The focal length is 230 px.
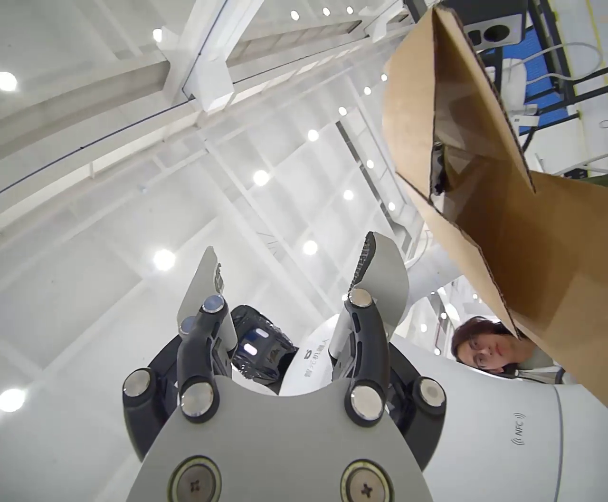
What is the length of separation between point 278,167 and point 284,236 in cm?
129.3

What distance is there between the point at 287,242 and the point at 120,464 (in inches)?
168.43

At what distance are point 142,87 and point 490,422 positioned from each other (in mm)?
4308

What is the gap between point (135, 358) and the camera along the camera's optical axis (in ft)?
11.06

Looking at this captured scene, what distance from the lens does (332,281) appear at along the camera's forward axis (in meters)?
4.56

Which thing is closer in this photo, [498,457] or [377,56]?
[498,457]

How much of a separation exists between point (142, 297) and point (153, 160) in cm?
204.1

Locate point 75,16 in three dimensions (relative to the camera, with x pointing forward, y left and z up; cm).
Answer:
(244.1, 267.1, 284.3)

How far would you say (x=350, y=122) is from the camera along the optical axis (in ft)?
16.93

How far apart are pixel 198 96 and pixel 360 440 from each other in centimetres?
411.6

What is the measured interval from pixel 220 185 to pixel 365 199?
3.23 metres

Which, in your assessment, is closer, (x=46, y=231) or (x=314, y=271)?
(x=46, y=231)

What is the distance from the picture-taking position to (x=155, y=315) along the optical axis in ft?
11.46

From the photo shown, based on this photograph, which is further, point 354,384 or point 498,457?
point 498,457

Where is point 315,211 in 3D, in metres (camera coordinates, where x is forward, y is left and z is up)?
(4.564, -0.450, 0.641)

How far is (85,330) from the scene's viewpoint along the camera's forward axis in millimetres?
3081

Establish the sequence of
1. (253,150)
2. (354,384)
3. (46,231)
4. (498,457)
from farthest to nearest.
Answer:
(253,150)
(46,231)
(498,457)
(354,384)

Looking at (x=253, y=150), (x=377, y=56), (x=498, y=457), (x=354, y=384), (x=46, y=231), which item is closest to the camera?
(x=354, y=384)

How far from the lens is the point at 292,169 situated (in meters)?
4.37

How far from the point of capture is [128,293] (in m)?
3.29

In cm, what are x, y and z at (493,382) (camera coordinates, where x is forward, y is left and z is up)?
(29.2, -28.2, -19.3)

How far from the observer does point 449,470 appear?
0.24 metres

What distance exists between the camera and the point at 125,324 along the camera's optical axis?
3332mm
